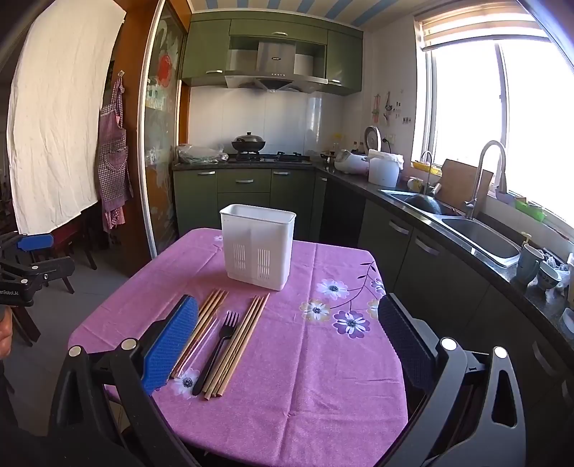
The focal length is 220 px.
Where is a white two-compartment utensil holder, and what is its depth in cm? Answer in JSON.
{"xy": [258, 235], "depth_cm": 41.0}
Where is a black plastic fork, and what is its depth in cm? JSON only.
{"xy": [226, 331], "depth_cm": 34.2}
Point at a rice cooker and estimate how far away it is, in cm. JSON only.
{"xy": [349, 162], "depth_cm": 151.3}
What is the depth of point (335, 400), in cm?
23.9
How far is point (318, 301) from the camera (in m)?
0.435
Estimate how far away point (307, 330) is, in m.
0.363
